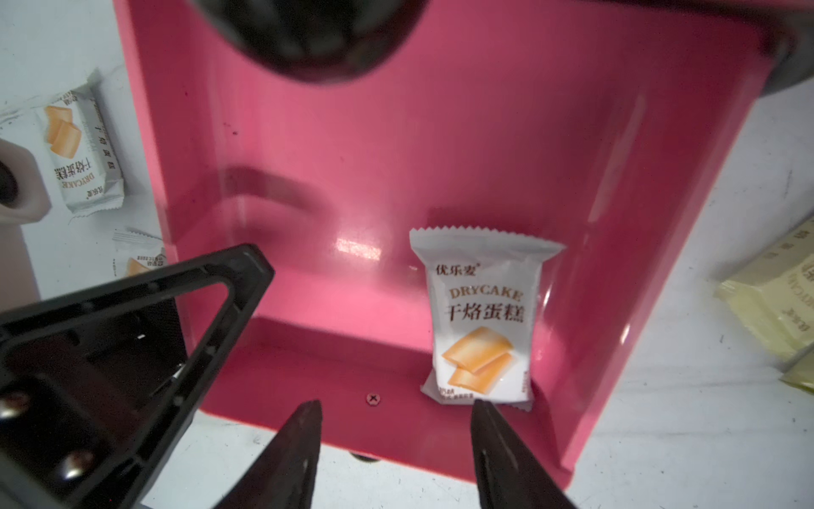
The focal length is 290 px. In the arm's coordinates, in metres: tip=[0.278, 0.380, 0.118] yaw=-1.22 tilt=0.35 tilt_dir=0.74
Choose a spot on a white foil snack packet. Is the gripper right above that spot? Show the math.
White foil snack packet: at (140, 255)
Going straight down, the gripper lands at: (420, 321)
Offset right in the image ≈ -0.210 m
Offset up in the image ≈ 0.033 m
Image right, in the arm's axes = (cos(yaw), sin(yaw)) = (cos(-1.22), sin(-1.22)) = (0.344, -0.939)
Image up, in the arm's axes = (-sin(yaw), cos(yaw)) = (0.939, 0.344)
Move = offset right × image right + offset up × image up = -0.210 × (0.344, -0.939) + 0.033 × (0.939, 0.344) = (-0.041, 0.209) m
Target = tip + move = (0.278, 0.380) + (-0.041, 0.209) = (0.237, 0.589) m
Length of the move = √((-0.041)² + 0.209²) = 0.213 m
Lined up (within 0.02 m)? 0.213 ≥ 0.02, so no
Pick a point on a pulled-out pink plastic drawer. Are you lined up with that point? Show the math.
Pulled-out pink plastic drawer: at (552, 119)
Going straight down, the gripper lands at: (420, 321)
Offset right in the image ≈ 0.062 m
Offset up in the image ≈ 0.104 m
Image right, in the arm's axes = (cos(yaw), sin(yaw)) = (cos(-1.22), sin(-1.22)) = (0.344, -0.939)
Image up, in the arm's axes = (-sin(yaw), cos(yaw)) = (0.939, 0.344)
Move = offset right × image right + offset up × image up = 0.062 × (0.344, -0.939) + 0.104 × (0.939, 0.344) = (0.119, -0.022) m
Target = tip + move = (0.278, 0.380) + (0.119, -0.022) = (0.397, 0.358) m
Length of the move = √(0.119² + (-0.022)²) = 0.121 m
Lined up (within 0.02 m)? 0.121 ≥ 0.02, so no
